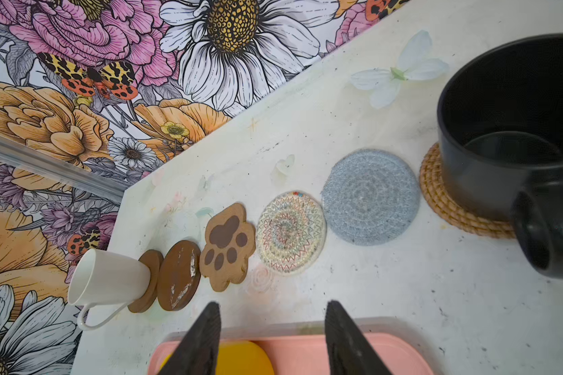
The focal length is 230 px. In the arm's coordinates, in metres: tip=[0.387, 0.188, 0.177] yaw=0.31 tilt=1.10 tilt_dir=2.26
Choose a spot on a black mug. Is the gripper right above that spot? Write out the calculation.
Black mug: pixel (520, 114)
Where the gripper would land: (374, 316)
Offset right in the image ≈ 0.144 m
Offset up in the image ≈ 0.125 m
Image right, in the arm's axes = (cos(yaw), sin(yaw)) = (cos(0.31), sin(0.31)) = (0.952, 0.305)
Image up, in the arm's axes = (-sin(yaw), cos(yaw)) = (-0.305, 0.952)
Move = offset right × image right + offset up × image up = 0.144 × (0.952, 0.305) + 0.125 × (-0.305, 0.952) = (0.099, 0.163) m
New position = tip + move = (0.387, 0.188) + (0.099, 0.163) = (0.486, 0.351) m
Distance to move = √(0.099² + 0.163²) = 0.191 m
Lined up (within 0.02 m)? 0.191 ≥ 0.02, so no
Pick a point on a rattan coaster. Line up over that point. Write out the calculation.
Rattan coaster: pixel (455, 215)
Where the gripper would land: (374, 316)
Offset right in the image ≈ 0.086 m
Offset up in the image ≈ 0.073 m
Image right, in the arm's axes = (cos(yaw), sin(yaw)) = (cos(0.31), sin(0.31)) = (0.952, 0.305)
Image up, in the arm's axes = (-sin(yaw), cos(yaw)) = (-0.305, 0.952)
Move = offset right × image right + offset up × image up = 0.086 × (0.952, 0.305) + 0.073 × (-0.305, 0.952) = (0.060, 0.096) m
New position = tip + move = (0.387, 0.188) + (0.060, 0.096) = (0.447, 0.284) m
Distance to move = √(0.060² + 0.096²) = 0.113 m
Lined up before moving (within 0.02 m)? 0.113 ≥ 0.02, so no
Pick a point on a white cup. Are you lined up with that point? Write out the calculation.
White cup: pixel (110, 278)
Where the gripper would land: (374, 316)
Offset right in the image ≈ -0.380 m
Offset up in the image ≈ 0.054 m
Image right, in the arm's axes = (cos(yaw), sin(yaw)) = (cos(0.31), sin(0.31)) = (0.952, 0.305)
Image up, in the arm's axes = (-sin(yaw), cos(yaw)) = (-0.305, 0.952)
Move = offset right × image right + offset up × image up = -0.380 × (0.952, 0.305) + 0.054 × (-0.305, 0.952) = (-0.378, -0.064) m
New position = tip + move = (0.387, 0.188) + (-0.378, -0.064) = (0.009, 0.124) m
Distance to move = √((-0.378)² + (-0.064)²) = 0.383 m
Lined up (within 0.02 m)? 0.383 ≥ 0.02, so no
